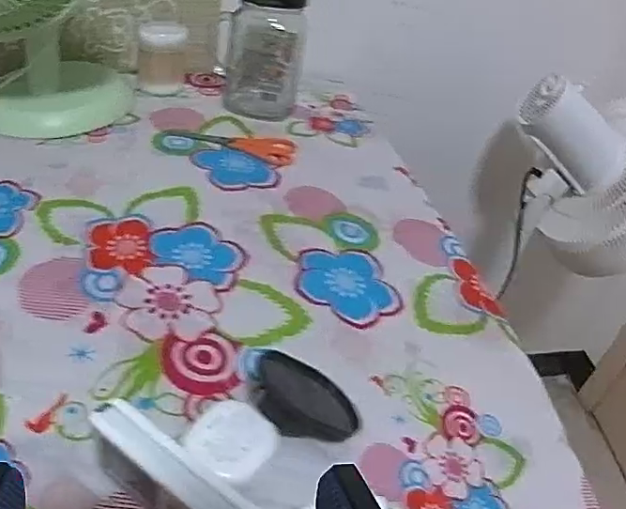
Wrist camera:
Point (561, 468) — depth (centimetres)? Point (561, 468) sits about 33.9 centimetres away.
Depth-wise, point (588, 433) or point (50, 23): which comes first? Point (50, 23), I think.
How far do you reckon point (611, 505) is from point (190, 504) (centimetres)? Around 137.3 centimetres, point to point.
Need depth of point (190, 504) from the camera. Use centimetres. The depth is 22.7 centimetres.
